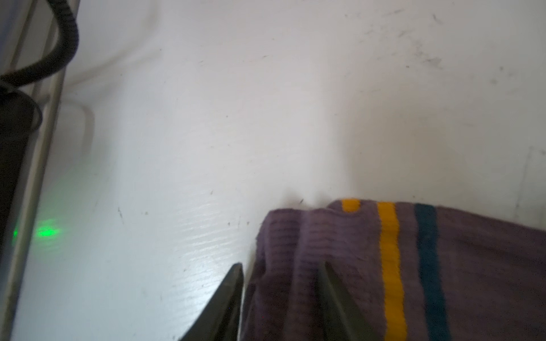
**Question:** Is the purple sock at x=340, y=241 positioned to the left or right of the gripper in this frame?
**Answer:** Right, that's it.

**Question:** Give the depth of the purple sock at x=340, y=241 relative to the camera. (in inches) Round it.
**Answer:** 4 inches, roughly.

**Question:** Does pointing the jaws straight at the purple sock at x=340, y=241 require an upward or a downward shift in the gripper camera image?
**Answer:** Needs to go up.

